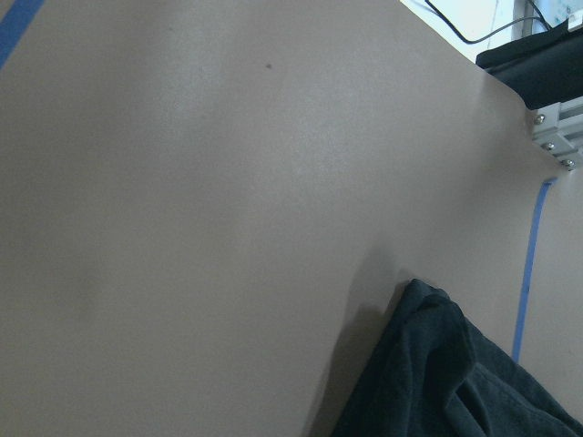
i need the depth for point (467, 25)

54 cm

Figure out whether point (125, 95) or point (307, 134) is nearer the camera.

point (125, 95)

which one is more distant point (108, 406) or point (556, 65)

point (556, 65)

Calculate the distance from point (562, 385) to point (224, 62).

39 cm

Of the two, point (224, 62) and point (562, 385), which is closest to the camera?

point (224, 62)

